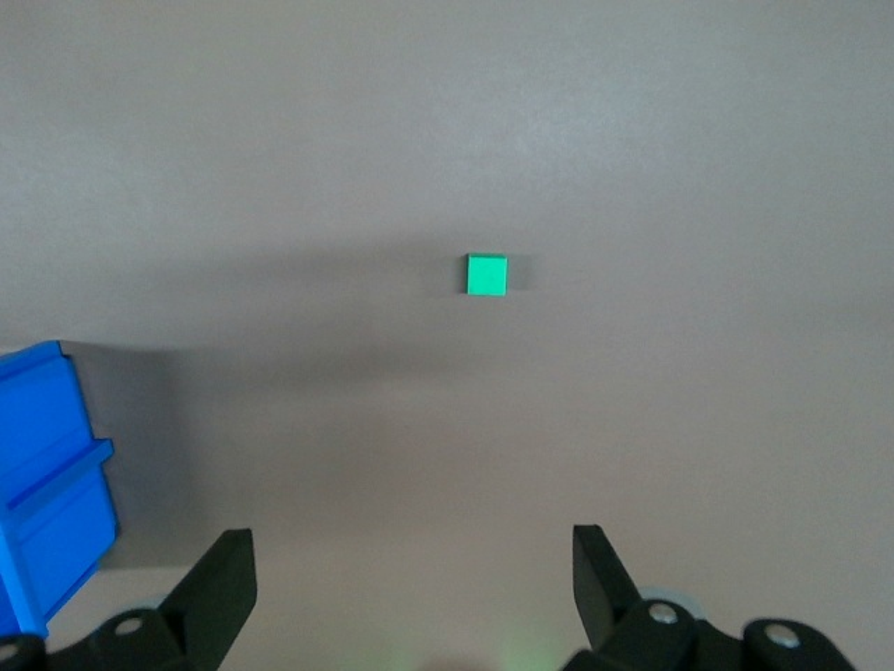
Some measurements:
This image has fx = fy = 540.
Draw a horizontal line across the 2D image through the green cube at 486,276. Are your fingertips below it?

Yes.

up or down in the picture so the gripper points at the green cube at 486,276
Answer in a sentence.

It's up.

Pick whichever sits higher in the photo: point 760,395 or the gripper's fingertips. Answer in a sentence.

Point 760,395 is higher in the photo.

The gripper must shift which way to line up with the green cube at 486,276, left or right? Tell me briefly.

Hmm, right.

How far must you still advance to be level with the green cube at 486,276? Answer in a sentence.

I'd say 0.353 m.

